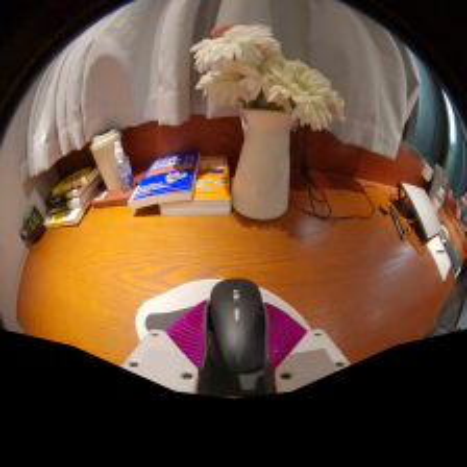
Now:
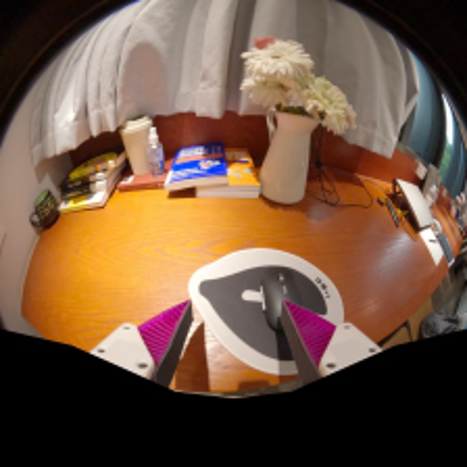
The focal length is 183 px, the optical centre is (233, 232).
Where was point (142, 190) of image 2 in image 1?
[113, 207]
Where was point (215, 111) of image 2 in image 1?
[173, 117]
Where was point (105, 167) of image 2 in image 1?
[79, 184]
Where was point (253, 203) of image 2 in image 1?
[222, 220]
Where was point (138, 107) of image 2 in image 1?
[106, 121]
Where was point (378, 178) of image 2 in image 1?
[381, 182]
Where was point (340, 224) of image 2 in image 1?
[331, 242]
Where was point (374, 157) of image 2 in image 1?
[375, 158]
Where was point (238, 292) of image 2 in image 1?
hidden
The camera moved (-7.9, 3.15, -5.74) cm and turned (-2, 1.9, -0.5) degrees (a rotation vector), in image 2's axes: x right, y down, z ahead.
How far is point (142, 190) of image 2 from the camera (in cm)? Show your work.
Same point in image 1: (113, 207)
Lens distortion: too large to triangulate
Depth: about 44.0 cm
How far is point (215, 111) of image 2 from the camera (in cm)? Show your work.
Same point in image 1: (173, 117)
Lens distortion: too large to triangulate
Depth: about 31.6 cm
